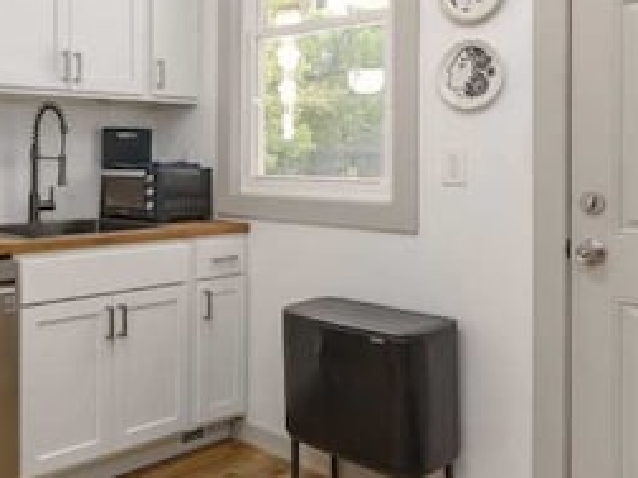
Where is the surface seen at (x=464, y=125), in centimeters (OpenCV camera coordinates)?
(45, -38, 255)

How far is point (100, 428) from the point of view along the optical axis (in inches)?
106

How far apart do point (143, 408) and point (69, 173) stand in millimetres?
1112

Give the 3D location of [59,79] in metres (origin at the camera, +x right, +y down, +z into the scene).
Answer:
(-1.02, -0.63, 2.77)

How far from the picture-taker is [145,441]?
285cm

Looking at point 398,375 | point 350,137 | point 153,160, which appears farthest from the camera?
point 153,160

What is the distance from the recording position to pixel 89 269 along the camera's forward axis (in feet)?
8.48

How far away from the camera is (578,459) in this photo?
2.44 m

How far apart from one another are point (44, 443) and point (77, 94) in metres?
1.32

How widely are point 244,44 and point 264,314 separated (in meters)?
1.17

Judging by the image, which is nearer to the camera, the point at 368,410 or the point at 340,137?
the point at 368,410

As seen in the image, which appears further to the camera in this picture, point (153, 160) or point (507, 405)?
point (153, 160)

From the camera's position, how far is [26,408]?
2.43 metres

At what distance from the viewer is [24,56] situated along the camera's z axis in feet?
8.69

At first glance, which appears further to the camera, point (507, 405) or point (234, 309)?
point (234, 309)

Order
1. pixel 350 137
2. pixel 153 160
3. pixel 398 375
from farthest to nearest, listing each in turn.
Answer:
pixel 153 160
pixel 350 137
pixel 398 375

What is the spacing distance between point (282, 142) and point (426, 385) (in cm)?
123

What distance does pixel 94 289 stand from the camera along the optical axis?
2.61 m

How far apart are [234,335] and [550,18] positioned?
171cm

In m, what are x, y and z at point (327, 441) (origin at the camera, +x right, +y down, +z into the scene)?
(0.00, 0.66, 2.59)

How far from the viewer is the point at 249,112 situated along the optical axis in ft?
10.6

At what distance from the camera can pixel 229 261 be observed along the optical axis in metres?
3.13

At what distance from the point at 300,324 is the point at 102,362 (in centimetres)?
73
